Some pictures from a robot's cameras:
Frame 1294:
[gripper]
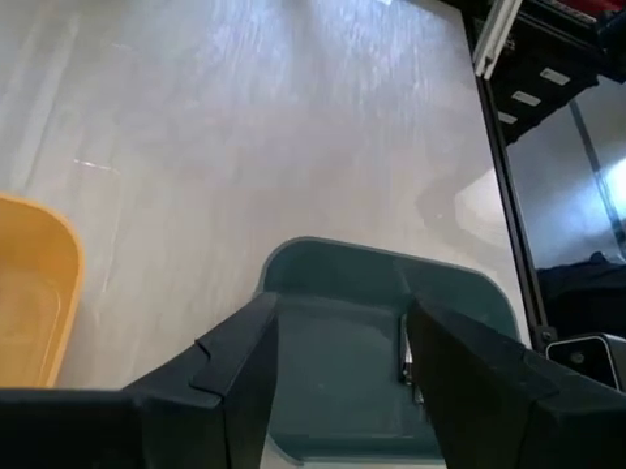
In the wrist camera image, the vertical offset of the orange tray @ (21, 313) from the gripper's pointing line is 1.9 inches down.
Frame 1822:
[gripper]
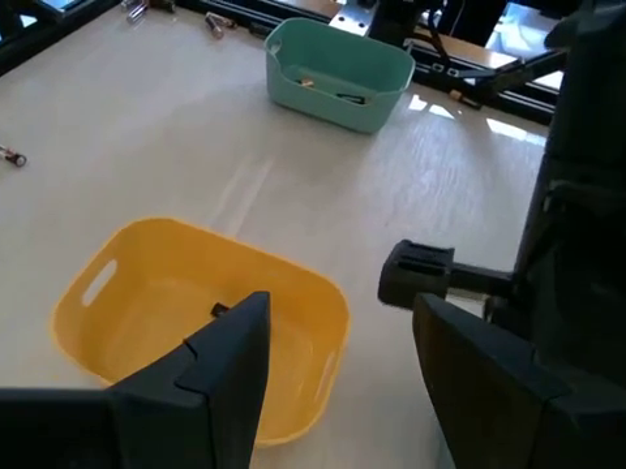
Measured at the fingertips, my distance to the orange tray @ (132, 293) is 8.6 inches.
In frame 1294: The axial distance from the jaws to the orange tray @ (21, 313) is 3.2 inches.
